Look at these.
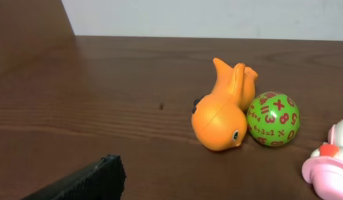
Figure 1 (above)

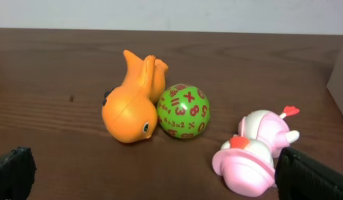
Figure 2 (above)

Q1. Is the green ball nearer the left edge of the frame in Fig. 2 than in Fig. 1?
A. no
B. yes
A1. B

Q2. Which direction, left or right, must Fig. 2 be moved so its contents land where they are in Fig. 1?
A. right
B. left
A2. A

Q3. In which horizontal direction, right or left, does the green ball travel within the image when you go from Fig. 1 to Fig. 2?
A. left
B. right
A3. A

